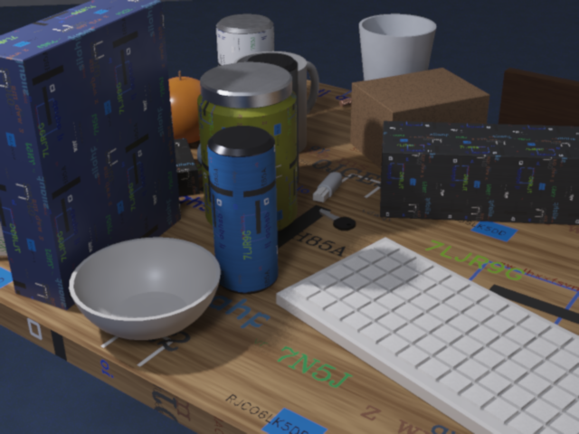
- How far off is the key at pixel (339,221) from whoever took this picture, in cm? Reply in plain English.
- It's about 80.5 centimetres away.
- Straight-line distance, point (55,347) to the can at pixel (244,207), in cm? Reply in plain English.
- Somewhere around 19.1 centimetres.
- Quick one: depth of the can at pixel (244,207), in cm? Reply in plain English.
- That's 66.1 centimetres.
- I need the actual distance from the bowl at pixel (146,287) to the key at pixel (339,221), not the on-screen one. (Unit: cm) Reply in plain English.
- Close to 20.3 centimetres.
